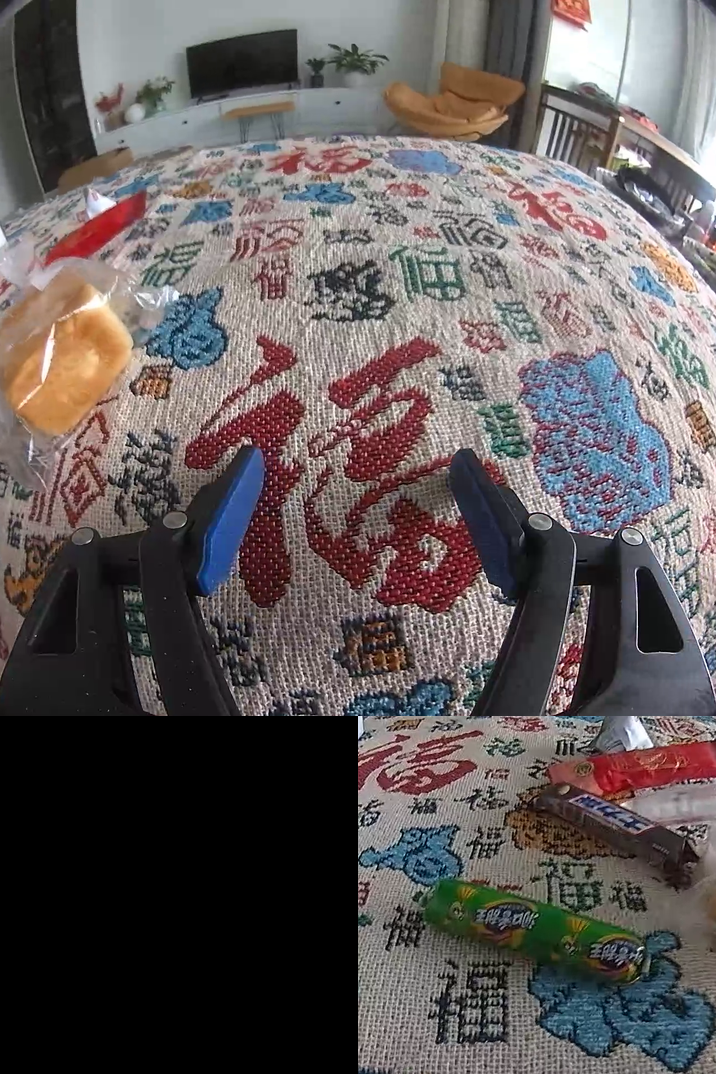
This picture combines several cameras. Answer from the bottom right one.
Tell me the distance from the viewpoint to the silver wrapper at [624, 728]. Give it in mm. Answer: 298 mm
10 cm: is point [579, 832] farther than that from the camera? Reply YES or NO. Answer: YES
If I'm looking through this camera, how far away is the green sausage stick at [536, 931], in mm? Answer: 159 mm
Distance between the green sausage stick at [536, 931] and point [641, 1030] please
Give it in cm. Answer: 5.5 cm
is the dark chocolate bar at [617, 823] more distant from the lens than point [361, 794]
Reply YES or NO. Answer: NO
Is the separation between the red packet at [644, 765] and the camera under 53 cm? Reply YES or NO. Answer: YES
